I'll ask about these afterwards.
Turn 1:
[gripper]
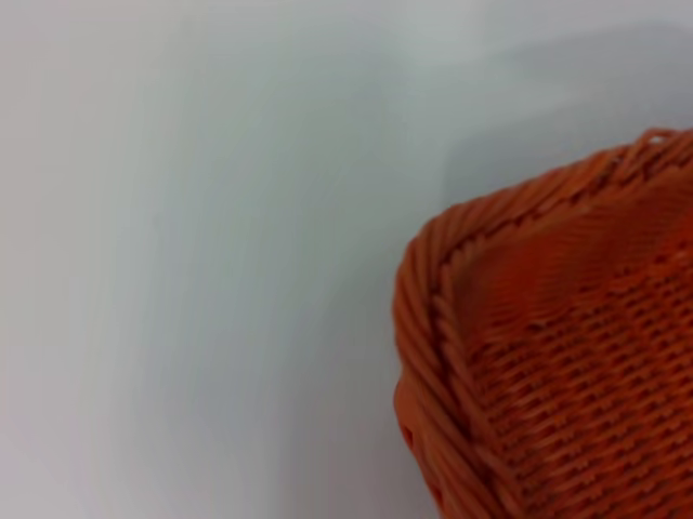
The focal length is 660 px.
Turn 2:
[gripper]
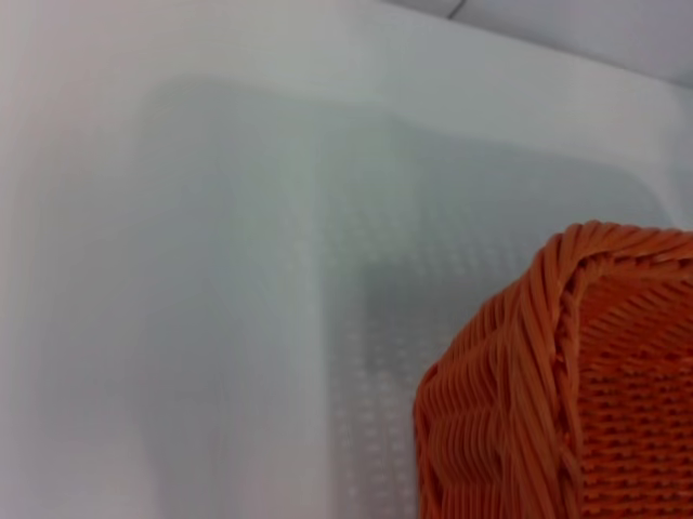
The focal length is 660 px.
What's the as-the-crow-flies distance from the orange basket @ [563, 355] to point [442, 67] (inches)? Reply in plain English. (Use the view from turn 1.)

~6.0 inches

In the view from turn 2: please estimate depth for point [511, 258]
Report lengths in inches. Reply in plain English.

13.8 inches, roughly.

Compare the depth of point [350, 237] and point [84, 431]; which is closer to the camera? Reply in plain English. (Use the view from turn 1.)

Point [84, 431] is closer.

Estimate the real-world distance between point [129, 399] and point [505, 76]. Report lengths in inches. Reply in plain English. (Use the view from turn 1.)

Just about 9.1 inches.

